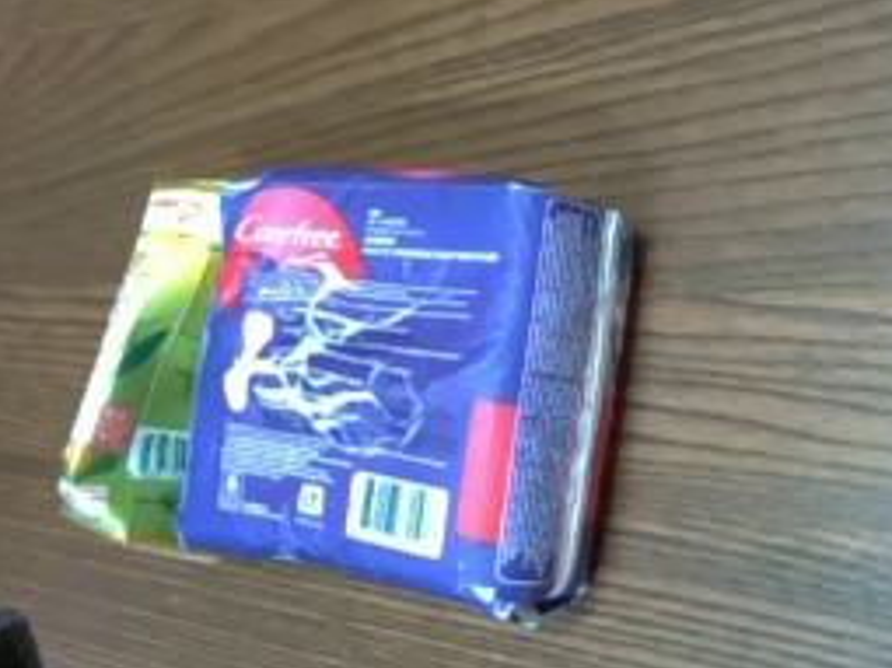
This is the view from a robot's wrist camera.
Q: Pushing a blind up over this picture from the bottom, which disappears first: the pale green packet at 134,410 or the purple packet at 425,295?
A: The pale green packet
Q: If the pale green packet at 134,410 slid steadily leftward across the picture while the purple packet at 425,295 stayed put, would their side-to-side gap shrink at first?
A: No
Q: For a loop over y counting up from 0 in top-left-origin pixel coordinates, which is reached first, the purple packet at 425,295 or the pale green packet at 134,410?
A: The purple packet
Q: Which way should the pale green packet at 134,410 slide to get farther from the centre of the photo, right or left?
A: Left
